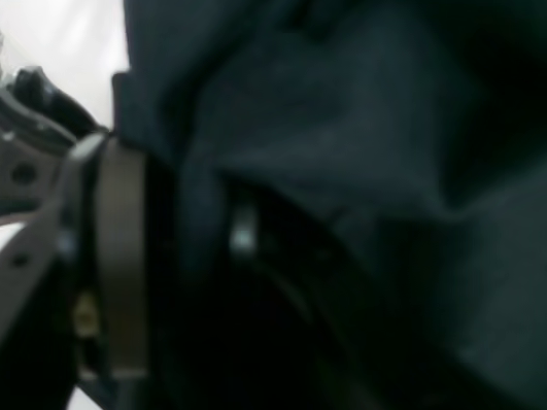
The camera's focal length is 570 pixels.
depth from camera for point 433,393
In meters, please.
0.063 meters

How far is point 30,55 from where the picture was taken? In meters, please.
0.316 meters

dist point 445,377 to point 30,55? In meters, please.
0.317 meters

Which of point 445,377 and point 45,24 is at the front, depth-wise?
point 445,377

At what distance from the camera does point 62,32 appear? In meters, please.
0.315 meters

